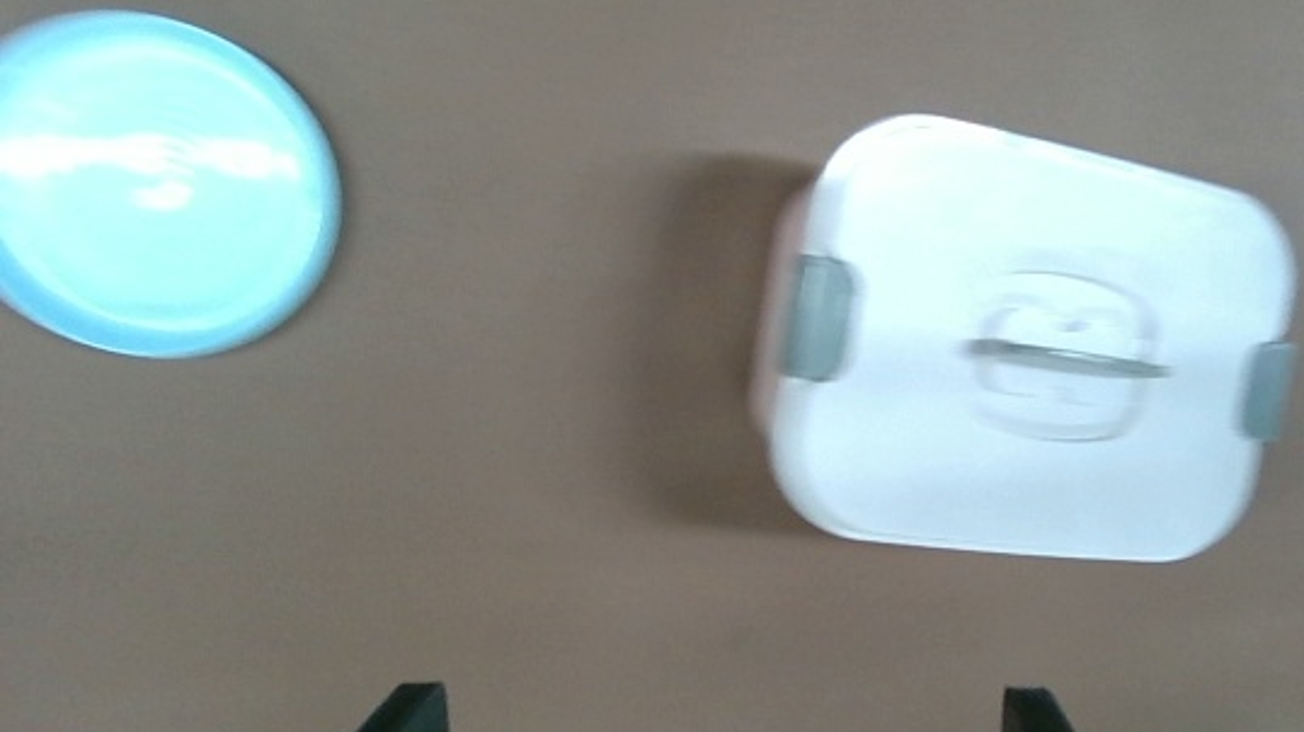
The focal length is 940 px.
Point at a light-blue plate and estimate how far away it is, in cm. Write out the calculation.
Location: (170, 178)
Edges: (169, 20), (169, 355)
Span in the image = 355 - 20 = 335 px
Real span ≈ 18.4 cm
Depth = focal length * real span / span in the image = 940 * 18.4 / 335 = 51.6 cm
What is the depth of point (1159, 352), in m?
0.570
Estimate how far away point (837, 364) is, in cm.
50.2
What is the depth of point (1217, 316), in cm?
58.2
